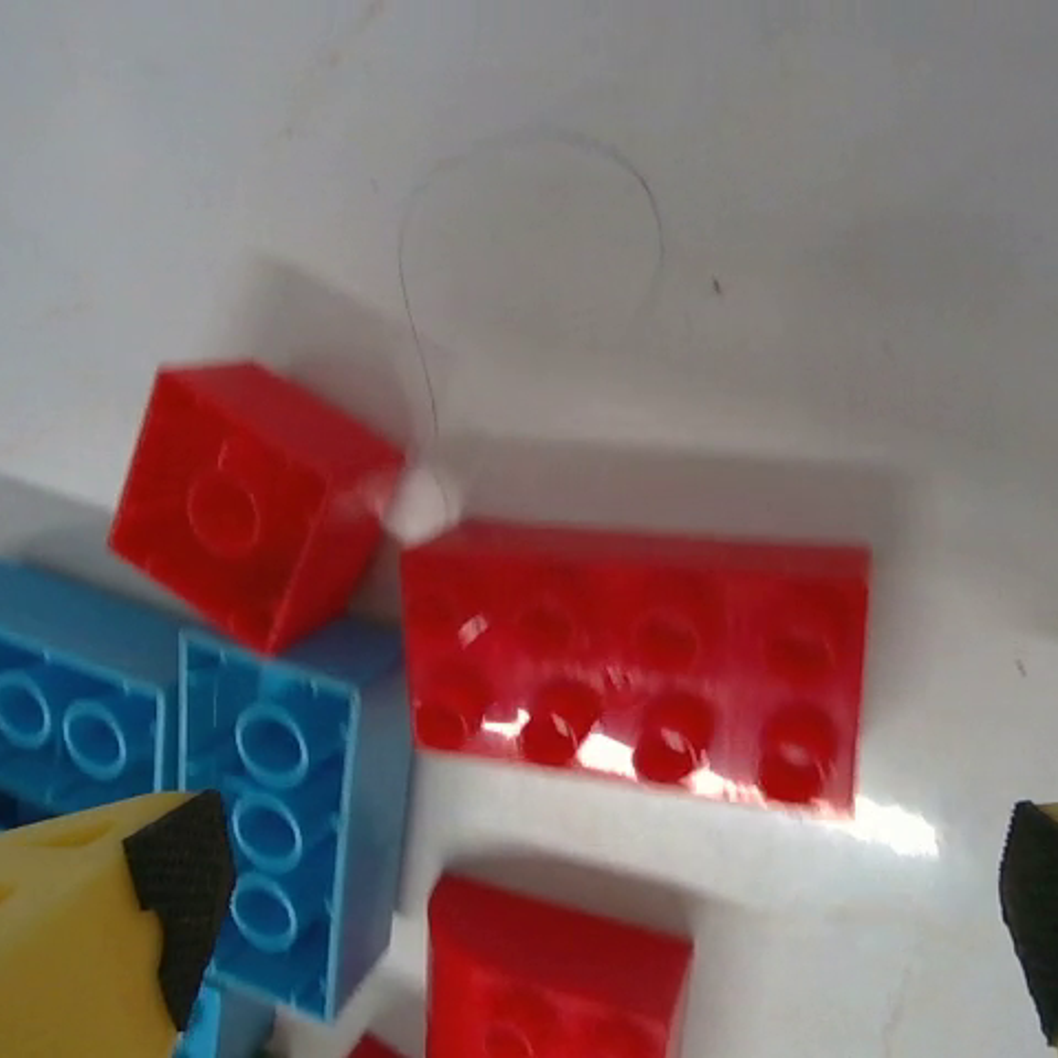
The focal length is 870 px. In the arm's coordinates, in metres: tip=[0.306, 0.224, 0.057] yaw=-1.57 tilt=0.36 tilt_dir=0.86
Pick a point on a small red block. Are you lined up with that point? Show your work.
Small red block: pixel (258, 490)
Going straight down, the gripper lands at: (661, 748)
Offset right in the image ≈ -0.058 m
Offset up in the image ≈ 0.032 m
Image right, in the arm's axes = (cos(yaw), sin(yaw)) = (cos(-1.57), sin(-1.57)) = (0.001, -1.000)
Image up, in the arm's axes = (-sin(yaw), cos(yaw)) = (1.000, 0.001)
Move = offset right × image right + offset up × image up = -0.058 × (0.001, -1.000) + 0.032 × (1.000, 0.001) = (0.032, 0.058) m
New position = tip + move = (0.306, 0.224) + (0.032, 0.058) = (0.338, 0.282) m
Length of the move = √(0.032² + 0.058²) = 0.066 m
Lined up (within 0.02 m)? 0.066 ≥ 0.02, so no
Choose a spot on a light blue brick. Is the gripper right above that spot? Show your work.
Light blue brick: pixel (303, 732)
Going straight down, the gripper lands at: (661, 748)
Offset right in the image ≈ -0.055 m
Offset up in the image ≈ -0.005 m
Image right, in the arm's axes = (cos(yaw), sin(yaw)) = (cos(-1.57), sin(-1.57)) = (0.001, -1.000)
Image up, in the arm's axes = (-sin(yaw), cos(yaw)) = (1.000, 0.001)
Move = offset right × image right + offset up × image up = -0.055 × (0.001, -1.000) + (-0.005) × (1.000, 0.001) = (-0.005, 0.055) m
New position = tip + move = (0.306, 0.224) + (-0.005, 0.055) = (0.301, 0.279) m
Length of the move = √((-0.005)² + 0.055²) = 0.055 m
Lined up (within 0.02 m)? 0.055 ≥ 0.02, so no
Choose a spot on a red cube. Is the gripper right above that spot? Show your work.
Red cube: pixel (684, 662)
Going straight down, the gripper lands at: (661, 748)
Offset right in the image ≈ 0.002 m
Offset up in the image ≈ 0.012 m
Image right, in the arm's axes = (cos(yaw), sin(yaw)) = (cos(-1.57), sin(-1.57)) = (0.001, -1.000)
Image up, in the arm's axes = (-sin(yaw), cos(yaw)) = (1.000, 0.001)
Move = offset right × image right + offset up × image up = 0.002 × (0.001, -1.000) + 0.012 × (1.000, 0.001) = (0.012, -0.002) m
New position = tip + move = (0.306, 0.224) + (0.012, -0.002) = (0.318, 0.222) m
Length of the move = √(0.012² + (-0.002)²) = 0.012 m
Lined up (within 0.02 m)? 0.012 < 0.02, so yes
